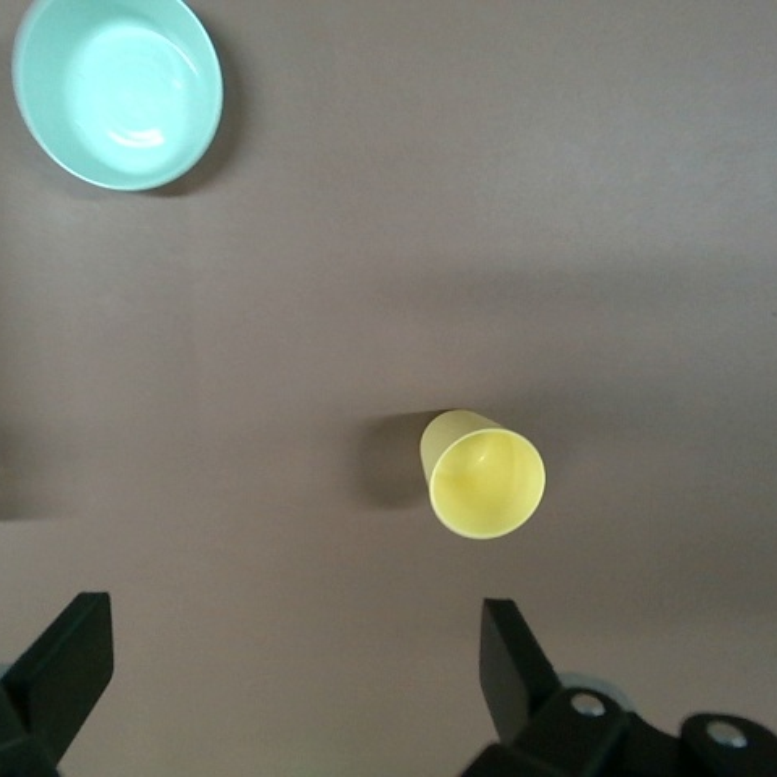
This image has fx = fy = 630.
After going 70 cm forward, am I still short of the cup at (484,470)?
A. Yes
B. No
B
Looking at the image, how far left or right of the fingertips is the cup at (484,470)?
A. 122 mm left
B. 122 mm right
B
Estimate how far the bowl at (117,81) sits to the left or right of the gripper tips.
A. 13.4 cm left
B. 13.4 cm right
A
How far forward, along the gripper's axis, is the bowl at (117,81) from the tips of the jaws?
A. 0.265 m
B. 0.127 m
A
